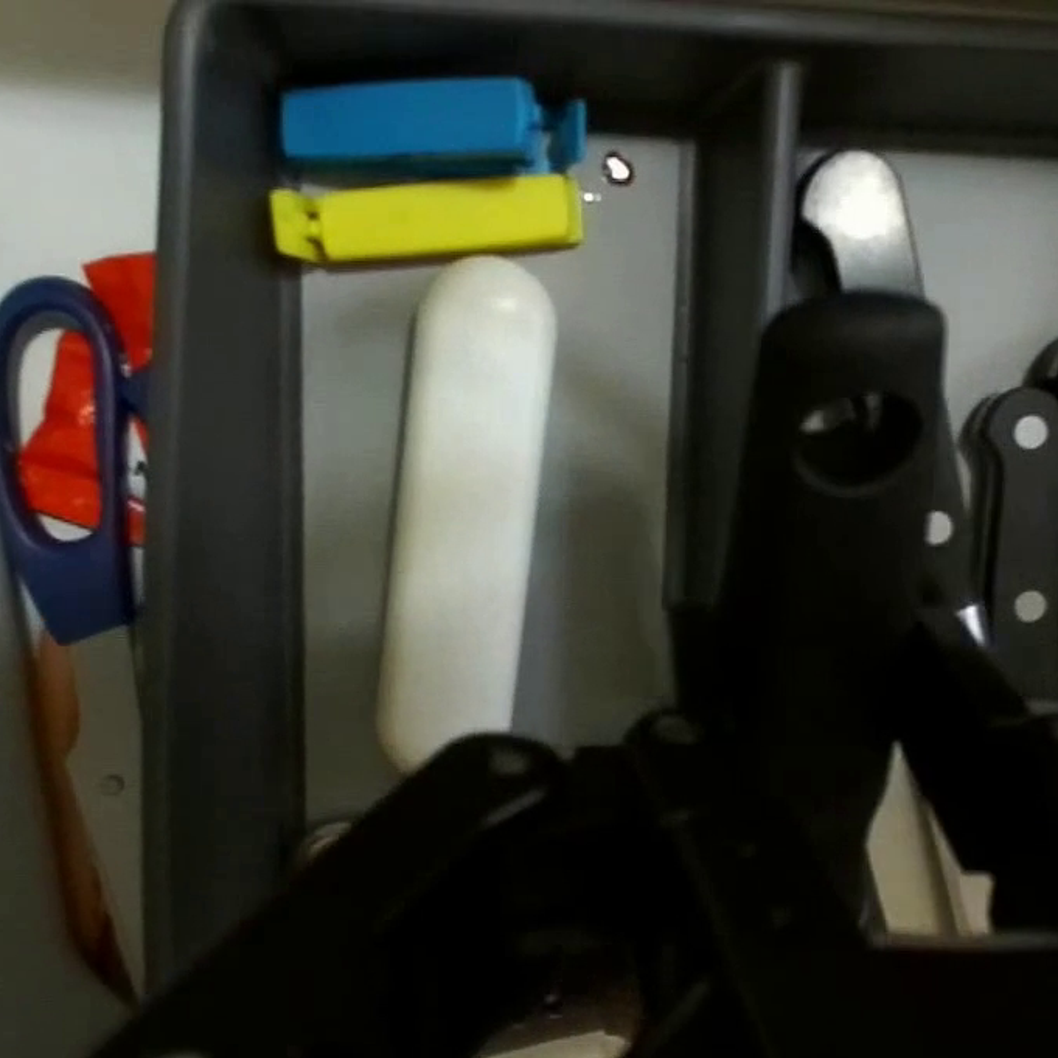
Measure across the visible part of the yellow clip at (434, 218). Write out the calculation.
Physical span: about 6.3 cm
Edges: (275, 228), (582, 210)
Span in pixels = sqrt((582 - 275)^2 + (228 - 210)^2) = 308 px
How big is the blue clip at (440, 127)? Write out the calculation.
Physical span: about 6.0 cm
Edges: (281, 132), (584, 124)
Span in pixels = sqrt((584 - 281)^2 + (132 - 124)^2) = 303 px
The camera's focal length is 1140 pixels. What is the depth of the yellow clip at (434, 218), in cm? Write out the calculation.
Distance from the camera = focal length * physical span / span in pixels = 1140 * 6.3 / 308 = 23.3 cm
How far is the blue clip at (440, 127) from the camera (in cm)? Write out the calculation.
Distance from the camera = focal length * physical span / span in pixels = 1140 * 6.0 / 303 = 22.6 cm
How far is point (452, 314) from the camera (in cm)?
23.4
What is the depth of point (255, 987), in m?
0.088
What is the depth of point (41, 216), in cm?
25.7
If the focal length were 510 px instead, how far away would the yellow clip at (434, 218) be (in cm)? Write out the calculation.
Distance from the camera = focal length * physical span / span in pixels = 510 * 6.3 / 308 = 10.4 cm
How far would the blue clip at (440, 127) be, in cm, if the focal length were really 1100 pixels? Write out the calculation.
Distance from the camera = focal length * physical span / span in pixels = 1100 * 6.0 / 303 = 21.8 cm
